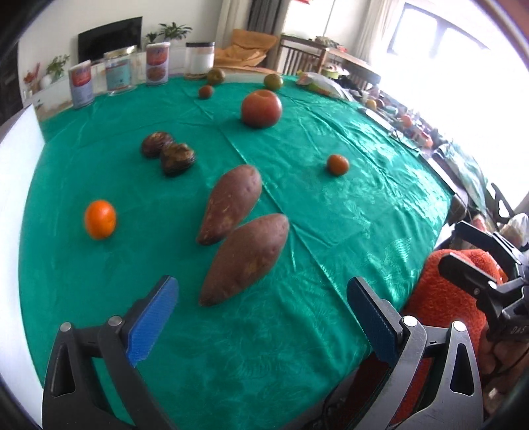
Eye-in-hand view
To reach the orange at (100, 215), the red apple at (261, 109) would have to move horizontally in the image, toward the left.
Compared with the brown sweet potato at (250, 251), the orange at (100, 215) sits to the left in the photo.
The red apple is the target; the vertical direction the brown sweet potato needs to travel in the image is up.
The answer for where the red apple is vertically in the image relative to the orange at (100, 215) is up.
